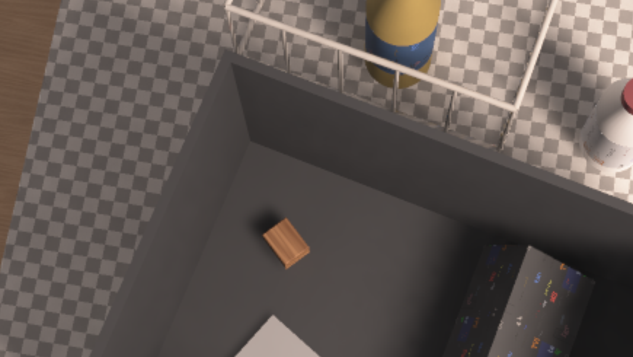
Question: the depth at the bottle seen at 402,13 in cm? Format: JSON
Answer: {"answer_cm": 110.5}

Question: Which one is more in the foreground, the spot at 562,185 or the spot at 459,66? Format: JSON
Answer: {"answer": "spot at 562,185"}

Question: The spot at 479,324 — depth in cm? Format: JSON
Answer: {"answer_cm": 114.0}

